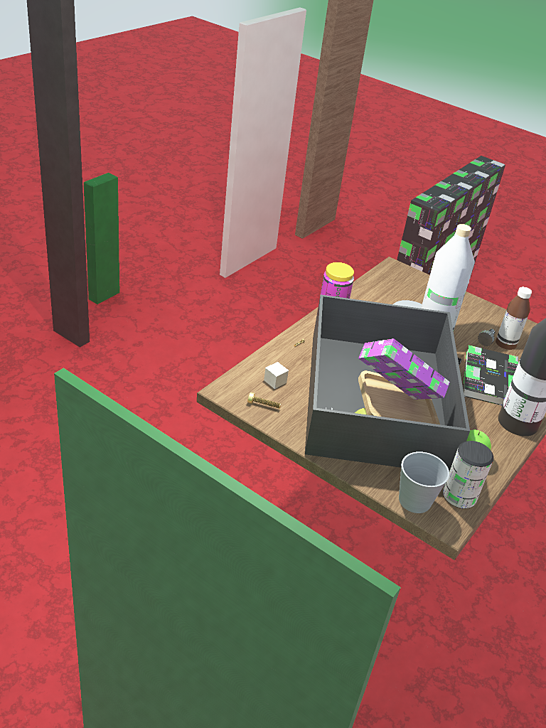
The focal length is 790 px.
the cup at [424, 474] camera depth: 1.49 m
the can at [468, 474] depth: 1.43 m
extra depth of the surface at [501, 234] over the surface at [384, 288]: 2.30 m
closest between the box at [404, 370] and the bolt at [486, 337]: The box
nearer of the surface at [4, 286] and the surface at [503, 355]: The surface at [503, 355]
